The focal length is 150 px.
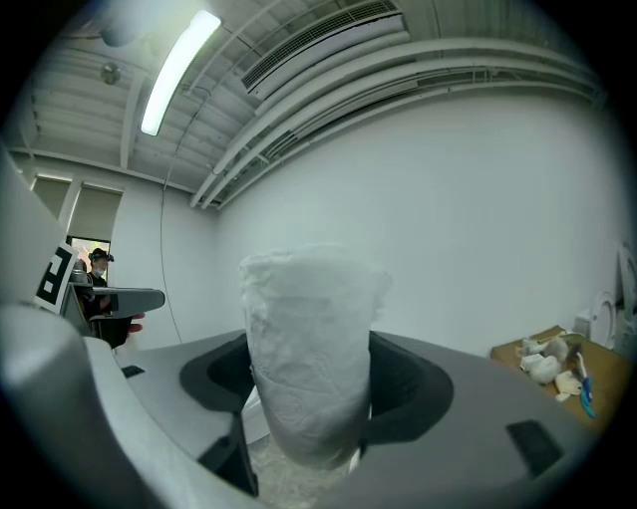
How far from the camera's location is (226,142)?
138.7 cm

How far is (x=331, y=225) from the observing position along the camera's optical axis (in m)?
1.14

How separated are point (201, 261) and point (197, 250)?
172 mm

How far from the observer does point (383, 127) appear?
38.18 inches

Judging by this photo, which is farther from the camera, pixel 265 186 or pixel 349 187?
pixel 265 186

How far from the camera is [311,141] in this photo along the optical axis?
1.23 m

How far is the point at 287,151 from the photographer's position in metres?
1.39

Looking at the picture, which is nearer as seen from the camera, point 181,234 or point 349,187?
point 349,187

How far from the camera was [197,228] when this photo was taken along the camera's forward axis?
1.89 metres

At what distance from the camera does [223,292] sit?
191.6cm

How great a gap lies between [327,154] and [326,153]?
0.066ft

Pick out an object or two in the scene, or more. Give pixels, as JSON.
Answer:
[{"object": "roll", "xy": [310, 349]}]

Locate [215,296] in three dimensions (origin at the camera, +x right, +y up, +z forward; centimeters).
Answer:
(-154.1, -63.0, 196.3)

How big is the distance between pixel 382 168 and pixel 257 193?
139.8 centimetres

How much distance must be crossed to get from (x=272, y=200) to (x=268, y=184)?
0.25 m

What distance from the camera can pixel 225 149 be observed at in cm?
147.1

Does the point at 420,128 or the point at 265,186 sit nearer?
the point at 420,128

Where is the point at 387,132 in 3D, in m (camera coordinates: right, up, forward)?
(0.552, 0.973, 0.954)
